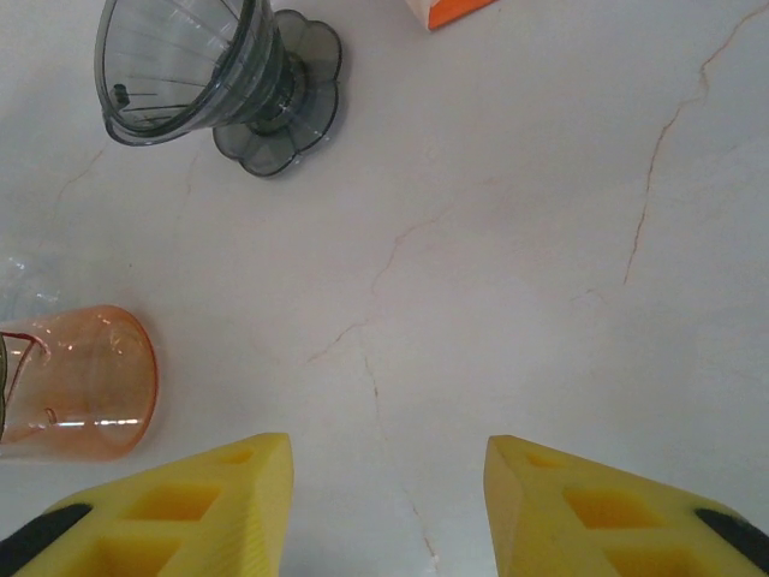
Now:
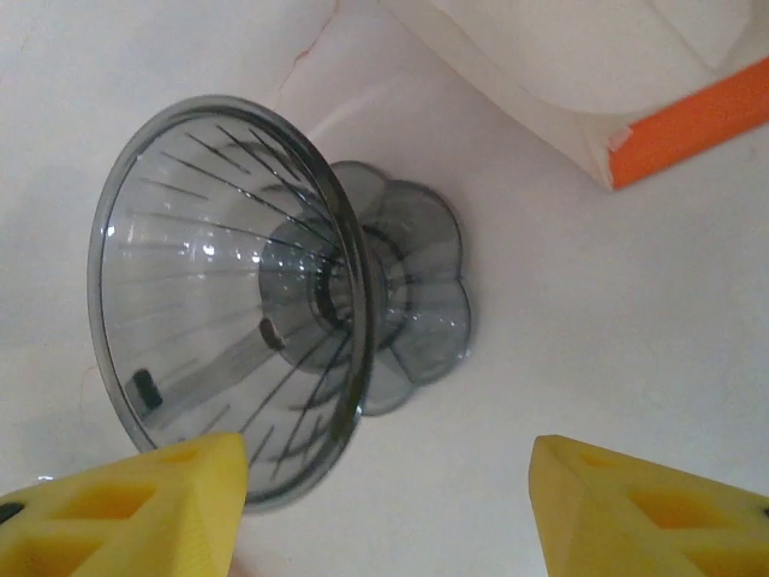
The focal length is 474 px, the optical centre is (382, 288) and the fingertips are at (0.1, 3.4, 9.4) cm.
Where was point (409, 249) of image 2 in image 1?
[310, 62]
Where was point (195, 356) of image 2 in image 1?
[155, 92]
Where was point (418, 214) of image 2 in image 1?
[320, 40]
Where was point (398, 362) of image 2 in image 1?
[288, 136]
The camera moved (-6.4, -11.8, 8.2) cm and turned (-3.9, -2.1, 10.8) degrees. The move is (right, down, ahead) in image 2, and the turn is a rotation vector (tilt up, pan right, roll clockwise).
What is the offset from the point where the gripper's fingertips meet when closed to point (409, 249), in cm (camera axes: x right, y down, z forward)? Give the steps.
In image 1: (310, 62)
Lens distortion: small
Without the rotation = (310, 62) rotated by (3.9, 2.1, -10.8) degrees = (280, 40)
Disparity in y = 40 - 249 = -209 px
Pixels from centre = 40 - 288 = -248 px
Depth = (focal length * move down - pixels from centre * move ahead) / disparity = (474 * (-11.8) - (-248) * 8.2) / (-209) = (-5593.2 - (-2033.6)) / (-209) = -3559.6 / (-209) = 17.0 cm
Right of the camera = (x - centre x) * depth / focal length = (409 - 382) * 17.0 / 474 = 1.0 cm
Down from the camera = (y - centre y) * depth / focal length = (249 - 288) * 17.0 / 474 = -1.4 cm
Offset = (right, down, depth) - fingertips = (1.0, -1.4, 17.0) - (0.1, 3.4, 9.4) = (0.9, -4.8, 7.6) cm
Is that point where the fingertips would close? no
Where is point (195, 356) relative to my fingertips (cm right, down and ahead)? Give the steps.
In image 1: (155, 92)
Lens distortion: small
Without the rotation = (155, 92) rotated by (3.9, 2.1, -10.8) degrees = (134, 103)
Disparity in y = 103 - 356 = -253 px
Pixels from centre = 103 - 288 = -185 px
Depth = (focal length * move down - pixels from centre * move ahead) / disparity = (474 * (-11.8) - (-185) * 8.2) / (-253) = (-5593.2 - (-1517)) / (-253) = -4076.2 / (-253) = 16.1 cm
Right of the camera = (x - centre x) * depth / focal length = (195 - 382) * 16.1 / 474 = -6.4 cm
Down from the camera = (y - centre y) * depth / focal length = (356 - 288) * 16.1 / 474 = 2.3 cm
Offset = (right, down, depth) - fingertips = (-6.4, 2.3, 16.1) - (0.1, 3.4, 9.4) = (-6.5, -1.1, 6.7) cm
Is that point where the fingertips would close? no
